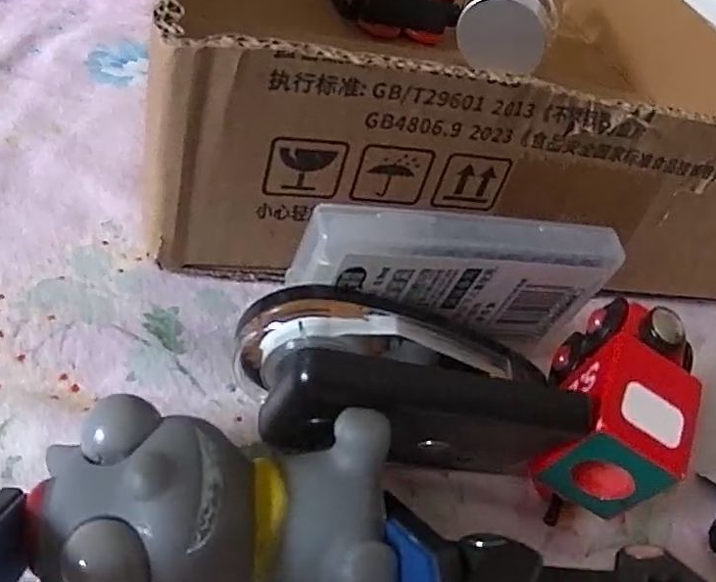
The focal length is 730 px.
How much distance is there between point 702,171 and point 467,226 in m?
0.100

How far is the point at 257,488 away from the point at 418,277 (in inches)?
2.76

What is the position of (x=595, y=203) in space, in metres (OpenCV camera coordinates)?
(0.074, -0.027, 0.217)

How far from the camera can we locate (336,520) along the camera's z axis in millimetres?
125

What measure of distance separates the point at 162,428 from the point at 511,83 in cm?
12.0

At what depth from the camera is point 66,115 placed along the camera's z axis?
0.247 m

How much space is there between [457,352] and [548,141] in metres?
0.067

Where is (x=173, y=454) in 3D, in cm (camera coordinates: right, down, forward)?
(-3.1, 2.8, 11.8)

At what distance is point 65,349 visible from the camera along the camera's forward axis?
0.177 m

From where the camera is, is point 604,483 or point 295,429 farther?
point 604,483

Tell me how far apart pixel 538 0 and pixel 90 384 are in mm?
246

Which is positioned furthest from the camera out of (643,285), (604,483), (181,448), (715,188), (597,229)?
(643,285)

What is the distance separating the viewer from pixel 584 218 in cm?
22.1

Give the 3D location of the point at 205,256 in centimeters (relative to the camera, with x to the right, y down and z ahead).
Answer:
(-4.3, -1.0, 20.4)

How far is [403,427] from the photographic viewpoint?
0.145 metres

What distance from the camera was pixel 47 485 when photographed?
4.73 inches

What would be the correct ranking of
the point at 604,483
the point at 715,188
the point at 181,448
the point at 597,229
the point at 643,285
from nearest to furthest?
the point at 181,448
the point at 604,483
the point at 597,229
the point at 715,188
the point at 643,285

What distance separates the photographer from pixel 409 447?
0.153 meters

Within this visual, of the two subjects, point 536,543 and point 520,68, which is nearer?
point 536,543

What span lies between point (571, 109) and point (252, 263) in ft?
0.331

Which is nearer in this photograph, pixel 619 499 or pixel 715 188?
pixel 619 499

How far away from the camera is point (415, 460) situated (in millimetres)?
161

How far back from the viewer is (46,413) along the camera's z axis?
164mm
